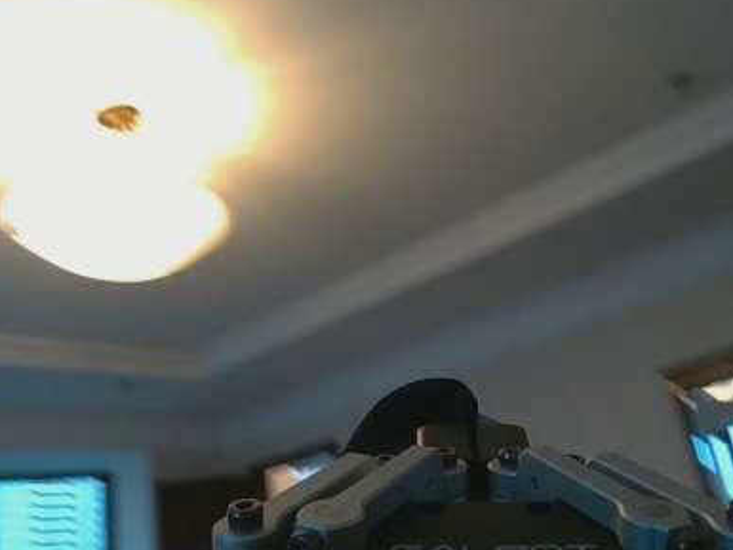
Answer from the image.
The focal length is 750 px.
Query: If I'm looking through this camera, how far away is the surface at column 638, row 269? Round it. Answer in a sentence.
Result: From where the picture was taken, the surface at column 638, row 269 is about 378cm away.
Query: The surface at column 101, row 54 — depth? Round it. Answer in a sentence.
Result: From where the picture was taken, the surface at column 101, row 54 is about 201cm away.
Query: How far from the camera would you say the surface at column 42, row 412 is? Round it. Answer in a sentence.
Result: The distance between the lens and the surface at column 42, row 412 is 481cm.
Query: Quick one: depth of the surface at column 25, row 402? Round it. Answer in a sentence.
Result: The estimated depth of the surface at column 25, row 402 from the camera is 445cm.
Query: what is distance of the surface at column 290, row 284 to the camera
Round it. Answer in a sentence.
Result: From the look of it, the surface at column 290, row 284 is 370cm from the camera.
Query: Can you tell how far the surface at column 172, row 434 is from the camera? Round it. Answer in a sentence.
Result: The distance from the camera to the surface at column 172, row 434 comes out to 538cm.
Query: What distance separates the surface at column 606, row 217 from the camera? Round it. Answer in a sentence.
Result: The depth at the surface at column 606, row 217 is 319cm.
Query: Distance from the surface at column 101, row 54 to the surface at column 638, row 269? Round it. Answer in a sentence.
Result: The surface at column 101, row 54 lies at a distance from the surface at column 638, row 269 of about 281cm.
